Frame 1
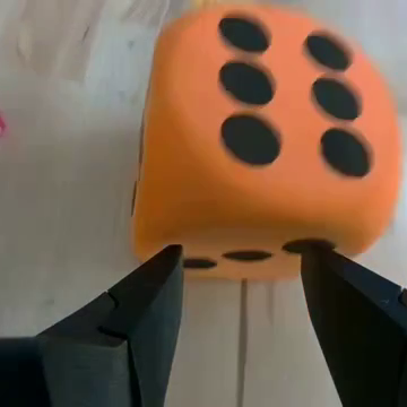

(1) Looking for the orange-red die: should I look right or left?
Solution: right
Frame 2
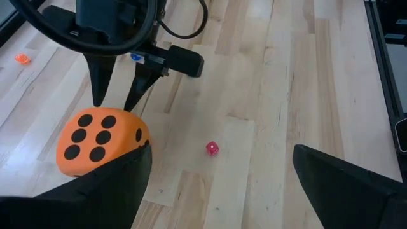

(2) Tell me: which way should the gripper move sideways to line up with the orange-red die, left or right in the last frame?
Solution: left
